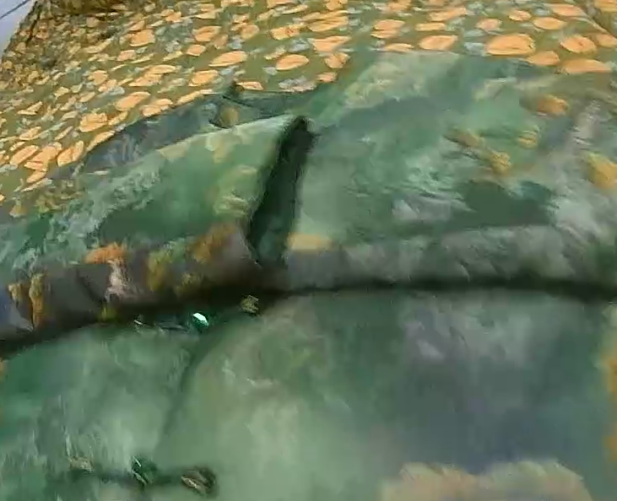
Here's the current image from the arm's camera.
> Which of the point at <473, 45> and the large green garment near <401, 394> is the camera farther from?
the point at <473, 45>
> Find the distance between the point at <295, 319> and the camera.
262 millimeters
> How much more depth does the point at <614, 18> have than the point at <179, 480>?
250 millimeters
